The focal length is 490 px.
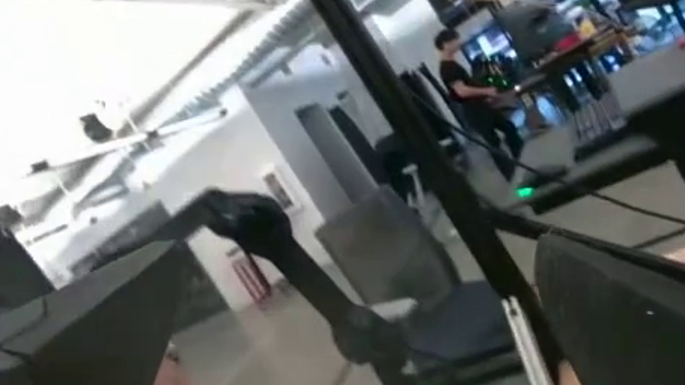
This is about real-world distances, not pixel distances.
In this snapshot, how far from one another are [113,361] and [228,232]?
0.61 metres

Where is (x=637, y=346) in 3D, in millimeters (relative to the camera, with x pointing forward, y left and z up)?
(80, -46, -24)

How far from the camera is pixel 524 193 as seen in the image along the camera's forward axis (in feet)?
3.97

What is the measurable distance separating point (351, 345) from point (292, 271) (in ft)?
0.54

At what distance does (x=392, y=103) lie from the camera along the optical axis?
2.121 ft

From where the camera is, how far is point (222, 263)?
543.2 cm

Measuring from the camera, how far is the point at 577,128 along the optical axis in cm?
137.5

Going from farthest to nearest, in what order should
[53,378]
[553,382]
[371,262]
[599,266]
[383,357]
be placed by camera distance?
1. [371,262]
2. [383,357]
3. [553,382]
4. [599,266]
5. [53,378]

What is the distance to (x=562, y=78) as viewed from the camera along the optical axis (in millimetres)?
3614

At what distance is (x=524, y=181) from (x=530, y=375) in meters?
0.70

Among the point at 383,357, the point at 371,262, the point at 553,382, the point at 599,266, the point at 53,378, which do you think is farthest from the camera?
the point at 371,262

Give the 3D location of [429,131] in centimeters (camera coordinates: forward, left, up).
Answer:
(65.2, -11.5, 8.1)

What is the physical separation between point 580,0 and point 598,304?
4092mm

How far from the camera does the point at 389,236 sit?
2182 millimetres

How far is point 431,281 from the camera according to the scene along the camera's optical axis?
217.6cm

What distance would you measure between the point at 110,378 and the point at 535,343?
659 mm

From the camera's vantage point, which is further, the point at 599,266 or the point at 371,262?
the point at 371,262

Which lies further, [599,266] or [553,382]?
[553,382]

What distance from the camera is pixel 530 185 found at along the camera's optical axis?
1211 mm

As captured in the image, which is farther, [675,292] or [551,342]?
[551,342]

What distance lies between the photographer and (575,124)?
1444 millimetres

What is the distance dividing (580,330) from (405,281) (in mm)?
2089

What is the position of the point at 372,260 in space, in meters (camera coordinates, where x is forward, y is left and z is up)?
(2.118, -0.126, -0.291)
